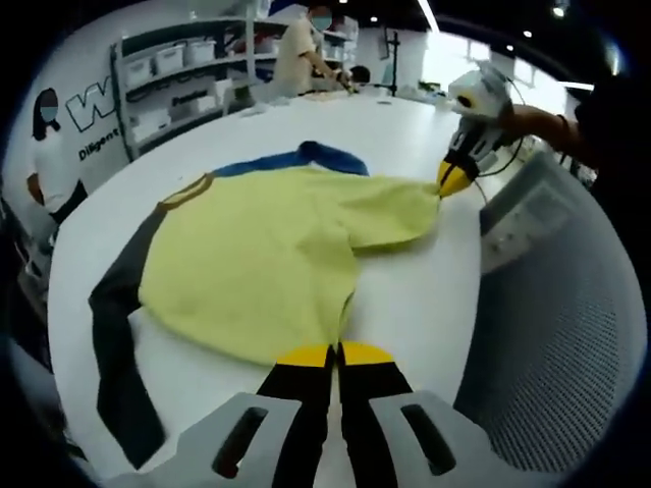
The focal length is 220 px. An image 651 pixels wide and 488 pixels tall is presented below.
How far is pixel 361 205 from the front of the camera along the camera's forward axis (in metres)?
0.285

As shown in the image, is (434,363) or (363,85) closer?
(434,363)

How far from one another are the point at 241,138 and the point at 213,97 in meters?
1.946

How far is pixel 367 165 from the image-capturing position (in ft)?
1.344

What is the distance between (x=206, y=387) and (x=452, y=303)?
9.92 inches

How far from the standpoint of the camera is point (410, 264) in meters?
0.232

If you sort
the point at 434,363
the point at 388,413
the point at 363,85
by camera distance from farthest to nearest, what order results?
the point at 363,85 > the point at 434,363 > the point at 388,413

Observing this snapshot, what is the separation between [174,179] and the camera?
1.348 feet

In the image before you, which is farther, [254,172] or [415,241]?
[254,172]

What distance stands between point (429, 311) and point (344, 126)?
632 millimetres

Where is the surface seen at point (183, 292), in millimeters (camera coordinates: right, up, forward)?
(-151, -52, 192)

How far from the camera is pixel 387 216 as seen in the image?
271 mm

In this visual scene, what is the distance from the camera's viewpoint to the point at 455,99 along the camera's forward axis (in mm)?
189

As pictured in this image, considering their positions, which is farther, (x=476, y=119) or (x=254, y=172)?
(x=254, y=172)

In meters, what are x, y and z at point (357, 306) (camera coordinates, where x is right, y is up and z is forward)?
(0.030, -0.059, 0.198)

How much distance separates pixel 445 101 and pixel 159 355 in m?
1.857

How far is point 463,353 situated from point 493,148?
0.238 metres

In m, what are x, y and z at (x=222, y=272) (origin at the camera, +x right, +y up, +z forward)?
(-0.111, -0.031, 0.214)

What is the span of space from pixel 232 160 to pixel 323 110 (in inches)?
24.68

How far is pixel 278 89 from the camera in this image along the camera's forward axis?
123.7 cm

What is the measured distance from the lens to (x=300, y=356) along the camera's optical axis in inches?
3.49

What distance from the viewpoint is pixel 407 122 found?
735 mm

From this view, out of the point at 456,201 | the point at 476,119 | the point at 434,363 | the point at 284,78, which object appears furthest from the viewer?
the point at 284,78
